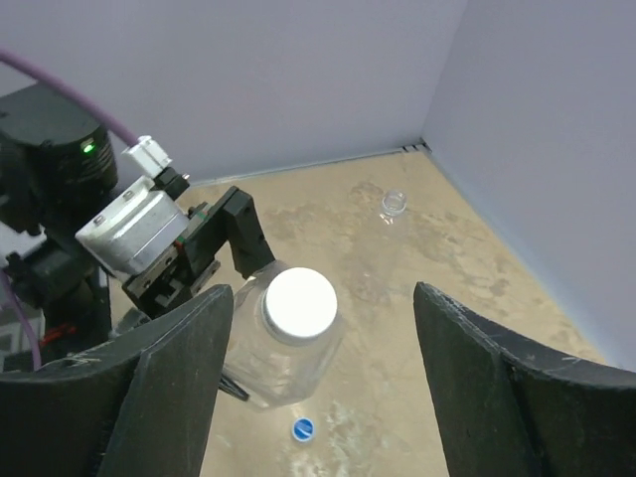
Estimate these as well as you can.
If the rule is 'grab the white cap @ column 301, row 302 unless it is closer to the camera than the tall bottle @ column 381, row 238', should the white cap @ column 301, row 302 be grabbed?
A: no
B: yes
A
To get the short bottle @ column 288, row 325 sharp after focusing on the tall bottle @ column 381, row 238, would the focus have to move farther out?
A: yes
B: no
B
